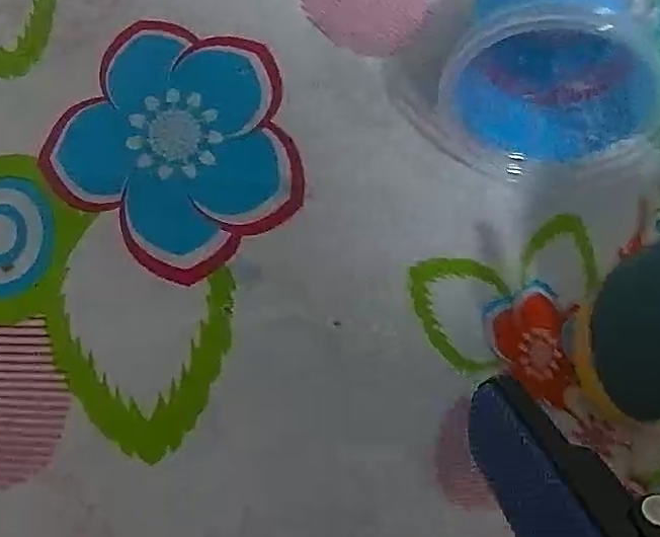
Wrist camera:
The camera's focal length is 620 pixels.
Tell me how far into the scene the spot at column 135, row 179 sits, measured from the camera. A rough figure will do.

Approximately 20 centimeters.

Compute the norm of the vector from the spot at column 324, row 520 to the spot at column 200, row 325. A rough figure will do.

Approximately 7 centimeters.

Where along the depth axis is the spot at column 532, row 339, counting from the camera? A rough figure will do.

Approximately 21 centimeters.

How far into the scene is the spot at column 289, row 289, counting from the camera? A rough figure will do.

Approximately 20 centimeters.

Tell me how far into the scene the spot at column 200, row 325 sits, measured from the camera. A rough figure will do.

Approximately 19 centimeters.

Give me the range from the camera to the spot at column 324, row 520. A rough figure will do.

Approximately 18 centimeters.

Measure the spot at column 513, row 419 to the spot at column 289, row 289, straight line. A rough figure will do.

Approximately 10 centimeters.

